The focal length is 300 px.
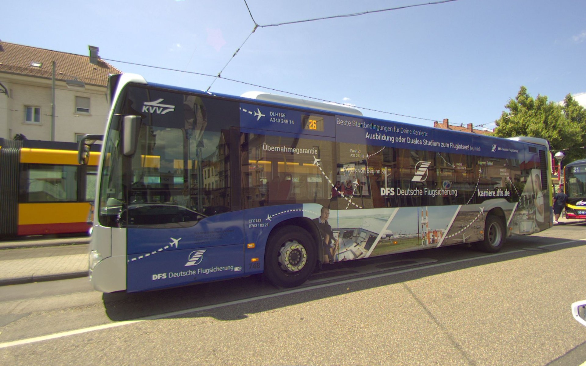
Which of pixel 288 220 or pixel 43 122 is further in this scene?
pixel 43 122

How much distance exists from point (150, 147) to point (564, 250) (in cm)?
986

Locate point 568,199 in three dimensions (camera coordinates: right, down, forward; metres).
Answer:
(13.49, 0.70, 14.86)

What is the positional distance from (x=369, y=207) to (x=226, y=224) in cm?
272

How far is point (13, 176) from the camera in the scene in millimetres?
9620

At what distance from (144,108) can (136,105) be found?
9 centimetres

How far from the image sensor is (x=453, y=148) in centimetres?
696

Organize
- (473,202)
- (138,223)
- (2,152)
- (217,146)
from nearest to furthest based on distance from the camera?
(138,223) → (217,146) → (473,202) → (2,152)

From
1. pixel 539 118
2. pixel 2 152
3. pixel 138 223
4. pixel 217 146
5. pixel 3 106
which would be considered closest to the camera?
pixel 138 223

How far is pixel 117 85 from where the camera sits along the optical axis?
379cm

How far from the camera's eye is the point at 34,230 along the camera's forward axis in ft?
31.9

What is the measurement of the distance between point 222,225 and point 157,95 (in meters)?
1.83

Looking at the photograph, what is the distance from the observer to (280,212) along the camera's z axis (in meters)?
4.62

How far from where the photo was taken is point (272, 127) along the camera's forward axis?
4605 millimetres

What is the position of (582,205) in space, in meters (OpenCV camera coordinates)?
(13.68, 0.94, 14.32)

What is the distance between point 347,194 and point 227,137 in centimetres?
231

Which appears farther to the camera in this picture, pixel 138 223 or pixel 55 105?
pixel 55 105

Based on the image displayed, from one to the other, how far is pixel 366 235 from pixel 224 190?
9.32 feet

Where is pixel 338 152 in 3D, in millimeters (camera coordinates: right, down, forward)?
(1137, -821, 7985)

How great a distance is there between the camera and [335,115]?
17.3 ft

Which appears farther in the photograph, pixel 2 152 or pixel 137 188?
pixel 2 152

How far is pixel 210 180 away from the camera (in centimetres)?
498

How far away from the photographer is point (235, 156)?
425cm
